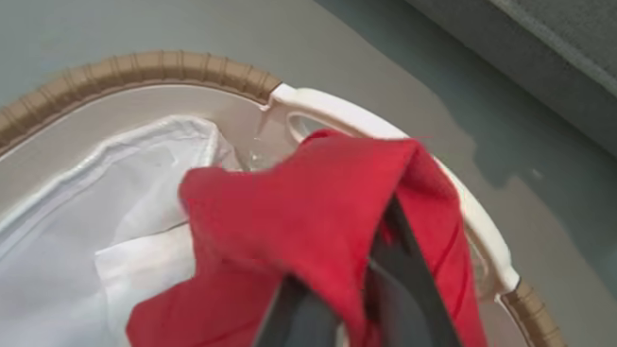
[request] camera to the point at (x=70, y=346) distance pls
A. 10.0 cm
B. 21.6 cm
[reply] B
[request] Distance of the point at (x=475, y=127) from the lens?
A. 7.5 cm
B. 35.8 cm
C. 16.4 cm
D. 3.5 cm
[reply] B
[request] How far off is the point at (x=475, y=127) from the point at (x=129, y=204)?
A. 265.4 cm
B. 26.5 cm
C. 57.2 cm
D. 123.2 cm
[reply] B
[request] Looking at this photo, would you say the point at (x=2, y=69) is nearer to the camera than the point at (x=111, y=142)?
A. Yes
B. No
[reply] B
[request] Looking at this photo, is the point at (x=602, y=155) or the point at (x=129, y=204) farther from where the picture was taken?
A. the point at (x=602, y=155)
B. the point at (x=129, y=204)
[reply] A
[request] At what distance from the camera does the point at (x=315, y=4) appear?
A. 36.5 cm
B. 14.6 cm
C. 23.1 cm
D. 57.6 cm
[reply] A
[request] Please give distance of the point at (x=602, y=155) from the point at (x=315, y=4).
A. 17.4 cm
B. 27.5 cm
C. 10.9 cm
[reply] B
